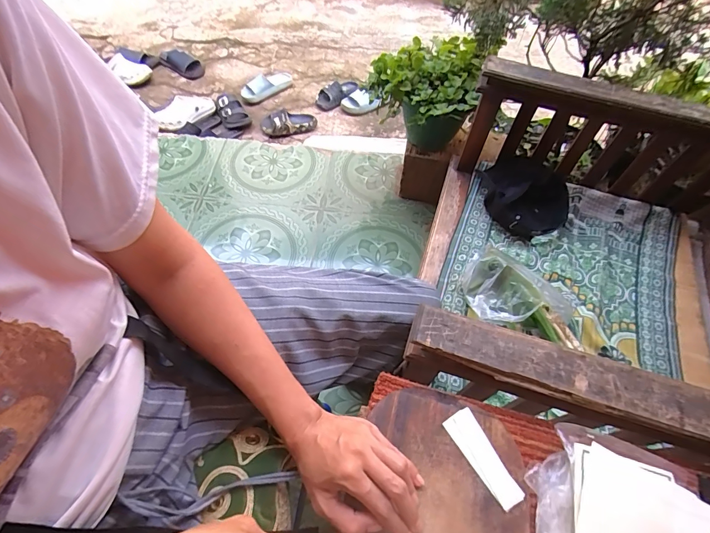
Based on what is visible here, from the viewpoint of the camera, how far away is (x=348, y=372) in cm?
51.9

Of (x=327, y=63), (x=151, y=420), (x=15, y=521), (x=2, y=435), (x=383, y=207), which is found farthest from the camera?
(x=327, y=63)

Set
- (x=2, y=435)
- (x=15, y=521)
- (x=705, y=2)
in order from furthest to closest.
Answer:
(x=705, y=2)
(x=15, y=521)
(x=2, y=435)

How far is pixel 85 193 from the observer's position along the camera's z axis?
0.26 m

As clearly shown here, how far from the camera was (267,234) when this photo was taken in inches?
46.58

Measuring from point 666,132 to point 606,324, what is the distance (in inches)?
15.98

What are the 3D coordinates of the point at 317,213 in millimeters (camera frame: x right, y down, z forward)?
(-122, -176, 1240)

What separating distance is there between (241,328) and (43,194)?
20.7 cm

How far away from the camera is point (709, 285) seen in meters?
0.82

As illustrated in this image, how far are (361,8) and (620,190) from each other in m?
2.21

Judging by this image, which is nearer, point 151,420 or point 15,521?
point 15,521

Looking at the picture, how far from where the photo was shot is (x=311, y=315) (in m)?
0.46

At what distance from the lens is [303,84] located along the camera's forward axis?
1865 millimetres

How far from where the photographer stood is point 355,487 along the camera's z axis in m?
0.34

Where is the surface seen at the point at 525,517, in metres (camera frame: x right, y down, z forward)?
(0.171, 0.250, 0.368)

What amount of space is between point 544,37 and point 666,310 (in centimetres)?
70.9

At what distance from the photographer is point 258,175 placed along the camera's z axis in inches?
52.42

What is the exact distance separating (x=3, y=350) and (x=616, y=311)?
909 mm

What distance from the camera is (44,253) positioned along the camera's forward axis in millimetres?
228

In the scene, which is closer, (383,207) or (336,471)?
(336,471)

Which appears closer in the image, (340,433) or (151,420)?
(151,420)

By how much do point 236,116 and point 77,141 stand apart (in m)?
1.51

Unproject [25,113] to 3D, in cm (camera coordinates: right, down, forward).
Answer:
(-17.7, -8.2, 20.4)
